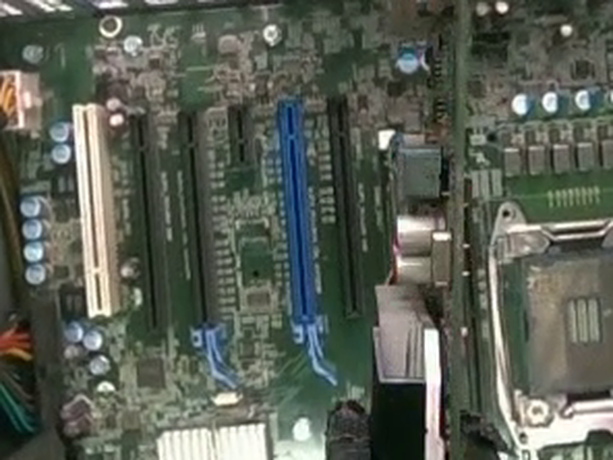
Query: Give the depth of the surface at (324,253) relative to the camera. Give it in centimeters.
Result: 34.4 cm or so.
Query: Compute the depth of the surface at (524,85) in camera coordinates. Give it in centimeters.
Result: 33.6 cm from the camera.
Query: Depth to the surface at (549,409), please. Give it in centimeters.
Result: I'd estimate 33.8 cm.
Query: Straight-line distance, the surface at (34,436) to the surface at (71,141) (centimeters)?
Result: Around 11.7 cm, point to point.
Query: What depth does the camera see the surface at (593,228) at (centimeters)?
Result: About 33.2 cm from the camera.
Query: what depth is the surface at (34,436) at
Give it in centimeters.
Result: Around 31.6 cm.
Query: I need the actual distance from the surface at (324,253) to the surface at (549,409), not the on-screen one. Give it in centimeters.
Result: Somewhere around 11.5 cm.
